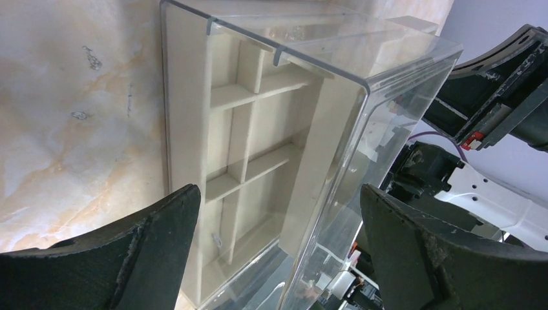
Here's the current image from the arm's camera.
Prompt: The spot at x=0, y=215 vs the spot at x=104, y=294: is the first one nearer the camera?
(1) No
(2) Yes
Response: (1) No

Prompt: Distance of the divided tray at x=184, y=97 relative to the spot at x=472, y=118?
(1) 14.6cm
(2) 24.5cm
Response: (2) 24.5cm

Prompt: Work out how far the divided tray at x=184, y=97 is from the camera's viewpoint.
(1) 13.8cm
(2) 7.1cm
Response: (1) 13.8cm

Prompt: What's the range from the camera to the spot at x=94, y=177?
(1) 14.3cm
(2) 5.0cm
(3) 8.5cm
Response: (1) 14.3cm

